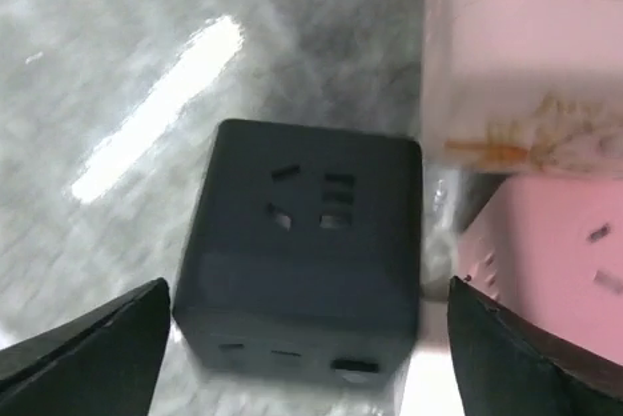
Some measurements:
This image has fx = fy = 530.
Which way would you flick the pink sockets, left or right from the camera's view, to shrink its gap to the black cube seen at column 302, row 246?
left
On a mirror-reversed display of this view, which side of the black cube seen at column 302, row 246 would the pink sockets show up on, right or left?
left
